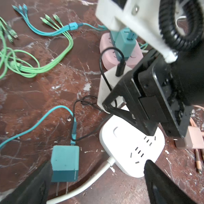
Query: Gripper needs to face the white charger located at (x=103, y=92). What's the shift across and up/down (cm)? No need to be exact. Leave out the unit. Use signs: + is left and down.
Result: (-1, -2)
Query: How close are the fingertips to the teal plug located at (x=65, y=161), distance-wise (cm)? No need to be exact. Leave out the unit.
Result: 9
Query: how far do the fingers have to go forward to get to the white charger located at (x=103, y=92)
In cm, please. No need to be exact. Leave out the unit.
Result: 10
